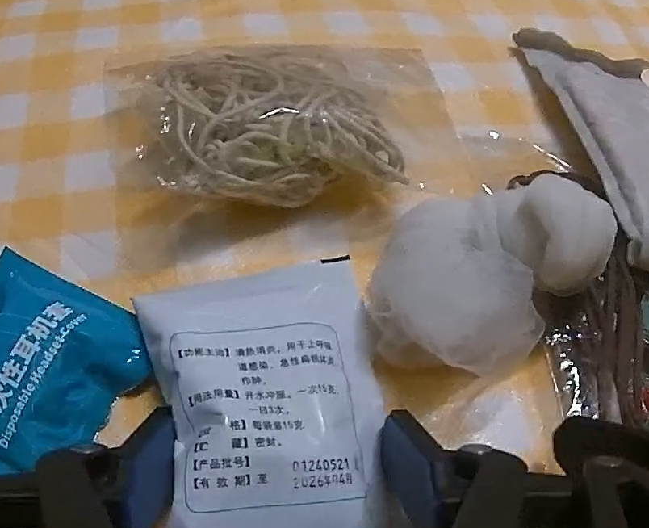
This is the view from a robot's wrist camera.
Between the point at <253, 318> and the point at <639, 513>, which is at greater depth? The point at <253, 318>.
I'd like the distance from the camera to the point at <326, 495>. 13.2 cm.
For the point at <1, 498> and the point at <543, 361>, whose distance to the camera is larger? The point at <543, 361>.
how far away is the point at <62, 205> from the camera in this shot 20.0 cm.
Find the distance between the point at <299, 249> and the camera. 20.2 cm.
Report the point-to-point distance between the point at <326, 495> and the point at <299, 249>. 9.2 cm.
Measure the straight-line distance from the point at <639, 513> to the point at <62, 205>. 19.7 cm.
